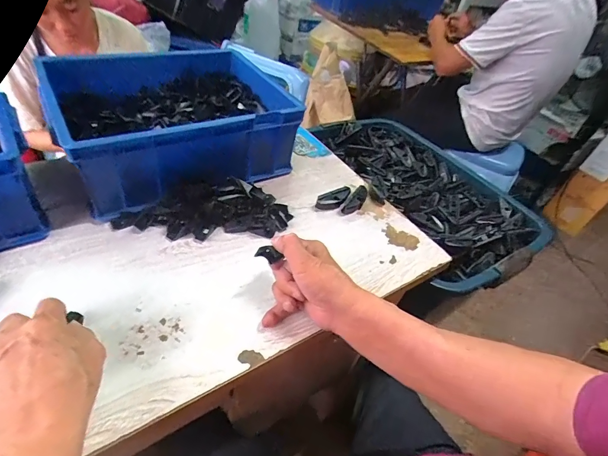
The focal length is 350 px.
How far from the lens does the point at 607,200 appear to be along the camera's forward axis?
1.75 m

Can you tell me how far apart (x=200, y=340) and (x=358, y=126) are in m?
0.71

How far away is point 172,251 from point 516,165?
1.46 m

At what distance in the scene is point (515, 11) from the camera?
3.356 feet

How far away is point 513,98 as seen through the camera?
120.9cm

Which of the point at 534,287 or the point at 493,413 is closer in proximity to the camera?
the point at 493,413

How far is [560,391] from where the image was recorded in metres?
0.30

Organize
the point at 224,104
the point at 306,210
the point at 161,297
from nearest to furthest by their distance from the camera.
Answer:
the point at 161,297 < the point at 306,210 < the point at 224,104

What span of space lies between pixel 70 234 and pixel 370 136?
69.6 cm

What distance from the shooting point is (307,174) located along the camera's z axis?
64.7 cm

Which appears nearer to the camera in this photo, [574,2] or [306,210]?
[306,210]

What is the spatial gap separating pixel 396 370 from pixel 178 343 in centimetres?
23.4

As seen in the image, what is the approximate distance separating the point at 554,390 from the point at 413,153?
0.69 m

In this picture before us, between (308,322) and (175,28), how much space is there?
85.50 inches

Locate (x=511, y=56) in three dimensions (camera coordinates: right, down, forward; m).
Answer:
(0.657, -0.544, 1.099)

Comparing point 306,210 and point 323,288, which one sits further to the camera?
point 306,210

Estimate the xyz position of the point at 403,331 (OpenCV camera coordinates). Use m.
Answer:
(0.099, 0.103, 0.346)

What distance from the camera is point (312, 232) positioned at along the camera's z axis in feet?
1.73

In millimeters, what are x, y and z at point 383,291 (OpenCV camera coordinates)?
(108, 86, 470)

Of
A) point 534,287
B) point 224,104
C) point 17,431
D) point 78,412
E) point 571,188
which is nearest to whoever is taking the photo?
point 17,431

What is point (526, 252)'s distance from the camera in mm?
635

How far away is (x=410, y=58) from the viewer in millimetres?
1453

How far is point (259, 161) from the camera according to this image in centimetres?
58.1
